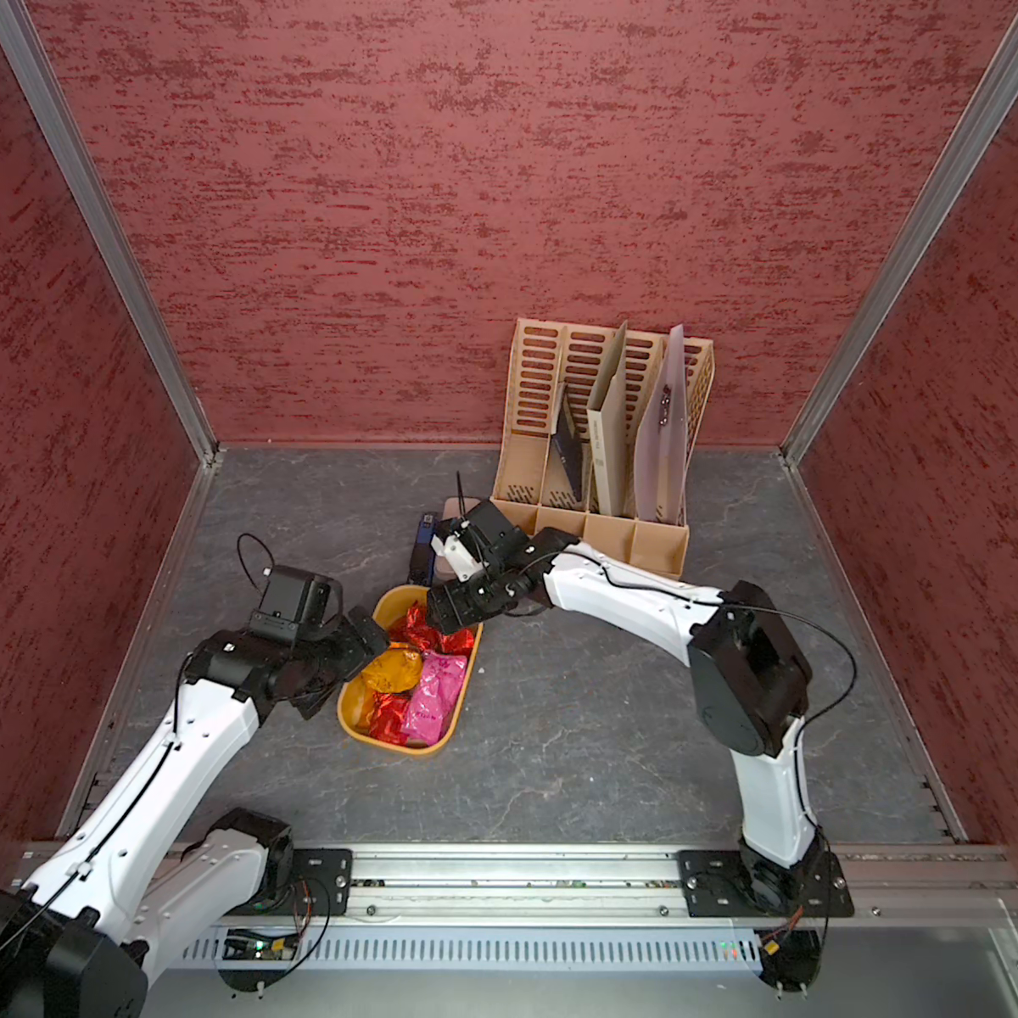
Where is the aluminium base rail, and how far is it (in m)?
(445, 888), 0.768 m
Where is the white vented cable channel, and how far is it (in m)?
(289, 952), 0.722 m
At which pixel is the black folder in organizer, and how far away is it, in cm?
(571, 447), 103.9 cm
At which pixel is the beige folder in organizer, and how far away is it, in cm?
(606, 409), 86.6 cm
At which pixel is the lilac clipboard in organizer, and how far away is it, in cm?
(661, 447), 119.2 cm
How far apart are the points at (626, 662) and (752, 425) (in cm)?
58.9
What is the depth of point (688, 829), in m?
0.802
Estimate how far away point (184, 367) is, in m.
1.121
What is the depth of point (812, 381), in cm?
115.5
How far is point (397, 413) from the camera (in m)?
1.208
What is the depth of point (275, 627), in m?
0.608
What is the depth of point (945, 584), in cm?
87.9
